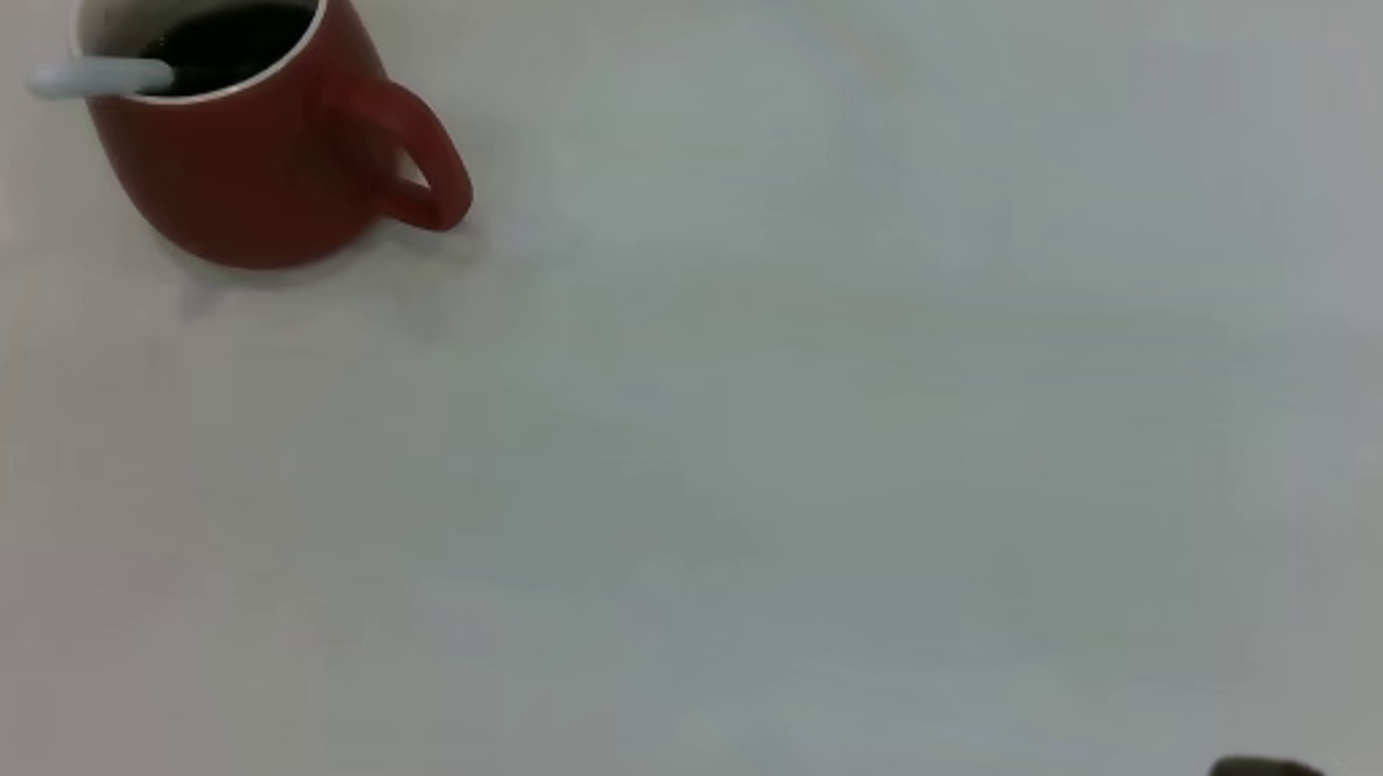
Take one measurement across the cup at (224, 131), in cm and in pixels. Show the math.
True span ≈ 9.5 cm
Opposite edges: (132, 197), (365, 31)
Apparent span = √((365 - 132)² + (197 - 31)²) = 286 px
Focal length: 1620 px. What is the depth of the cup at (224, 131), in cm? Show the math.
Depth = focal length × true span / apparent span = 1620 × 9.5 / 286 = 53.8 cm
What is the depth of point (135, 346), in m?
0.56
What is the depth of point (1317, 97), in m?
0.62
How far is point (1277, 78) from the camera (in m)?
0.62
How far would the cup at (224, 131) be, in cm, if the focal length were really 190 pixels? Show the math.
Depth = focal length × true span / apparent span = 190 × 9.5 / 286 = 6.3 cm
